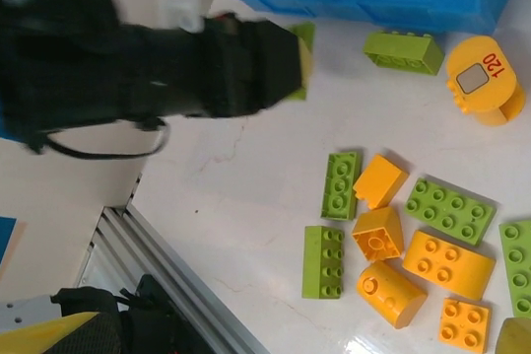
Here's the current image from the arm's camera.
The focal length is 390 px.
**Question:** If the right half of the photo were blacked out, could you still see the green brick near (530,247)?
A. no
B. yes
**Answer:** A. no

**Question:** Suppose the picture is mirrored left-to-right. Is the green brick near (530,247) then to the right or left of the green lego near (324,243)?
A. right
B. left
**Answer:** B. left

